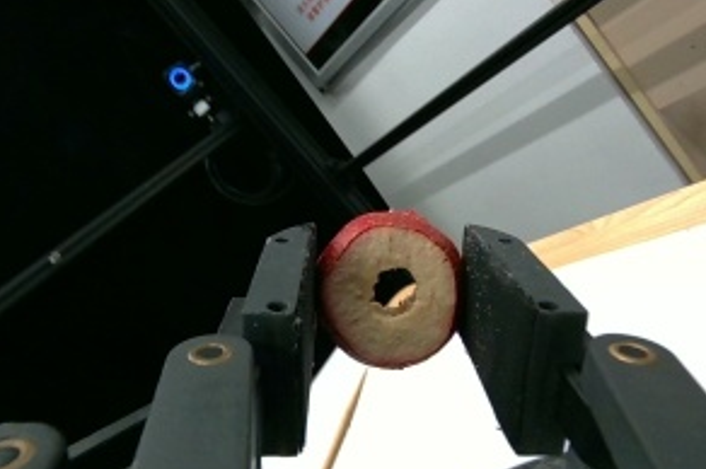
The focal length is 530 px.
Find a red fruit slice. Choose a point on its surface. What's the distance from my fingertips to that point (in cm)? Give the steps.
Where the fingertips would meet: at (388, 274), depth ≈ 11.2 cm
Red fruit slice: at (388, 259), depth ≈ 10.2 cm
Forward = object depth - fingertip depth = 10.2 - 11.2 = -1.0 cm
Right of the fingertips ≈ -0.1 cm
Down from the fingertips ≈ -0.3 cm
Total distance = √(forward² + right² + down²) = √((-1.0)² + (-0.1)² + (-0.3)²) = 1.0 cm
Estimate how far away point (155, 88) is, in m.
1.45
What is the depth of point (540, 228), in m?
1.65
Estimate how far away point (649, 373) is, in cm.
6.4
